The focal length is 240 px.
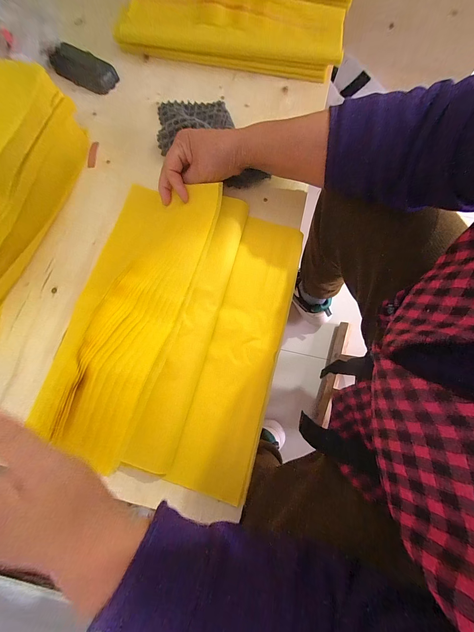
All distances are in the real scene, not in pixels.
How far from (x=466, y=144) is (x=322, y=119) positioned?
0.461 feet

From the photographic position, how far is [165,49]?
16.05 inches

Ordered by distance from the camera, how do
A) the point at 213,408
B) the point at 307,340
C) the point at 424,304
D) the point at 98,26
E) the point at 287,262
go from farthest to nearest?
the point at 307,340 > the point at 98,26 > the point at 287,262 > the point at 213,408 > the point at 424,304

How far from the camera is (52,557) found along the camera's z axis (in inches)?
5.80

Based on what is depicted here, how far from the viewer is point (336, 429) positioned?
32.1 centimetres

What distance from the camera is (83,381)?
241 millimetres

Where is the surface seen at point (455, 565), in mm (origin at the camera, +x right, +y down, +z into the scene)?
(123, 141, 133)

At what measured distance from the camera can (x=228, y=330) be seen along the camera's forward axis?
0.314m

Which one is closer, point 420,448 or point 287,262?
point 420,448

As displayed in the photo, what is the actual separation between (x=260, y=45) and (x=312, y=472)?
2.234ft

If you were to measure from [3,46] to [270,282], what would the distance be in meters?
0.577

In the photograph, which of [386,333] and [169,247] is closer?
[386,333]

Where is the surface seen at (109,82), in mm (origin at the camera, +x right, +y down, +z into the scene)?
(-218, -398, 402)

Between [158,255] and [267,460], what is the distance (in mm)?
442

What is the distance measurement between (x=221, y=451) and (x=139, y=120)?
0.520 meters

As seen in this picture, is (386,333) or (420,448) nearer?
(420,448)

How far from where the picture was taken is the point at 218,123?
373mm

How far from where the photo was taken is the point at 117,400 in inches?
9.77

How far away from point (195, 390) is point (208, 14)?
605 mm

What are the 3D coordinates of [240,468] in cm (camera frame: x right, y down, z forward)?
(0.4, 17.7, 27.5)

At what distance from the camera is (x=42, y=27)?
1.238ft

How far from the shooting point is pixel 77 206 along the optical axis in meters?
0.360

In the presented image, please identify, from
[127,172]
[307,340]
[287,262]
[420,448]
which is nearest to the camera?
[420,448]
